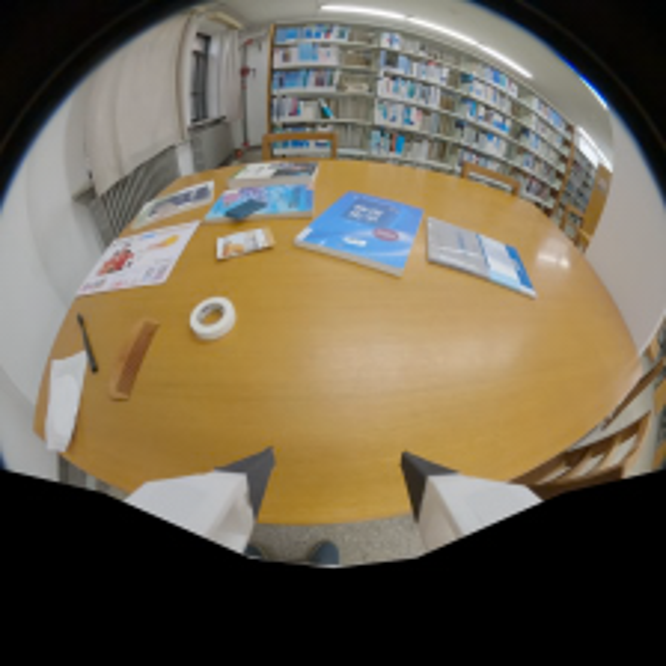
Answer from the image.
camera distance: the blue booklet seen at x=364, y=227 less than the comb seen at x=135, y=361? No
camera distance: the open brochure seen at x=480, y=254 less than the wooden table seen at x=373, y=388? No
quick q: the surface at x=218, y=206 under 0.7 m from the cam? Yes
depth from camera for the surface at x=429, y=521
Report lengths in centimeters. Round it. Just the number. 8
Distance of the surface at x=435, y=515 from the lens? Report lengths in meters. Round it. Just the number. 0.07
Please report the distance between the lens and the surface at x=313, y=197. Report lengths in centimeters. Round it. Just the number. 59
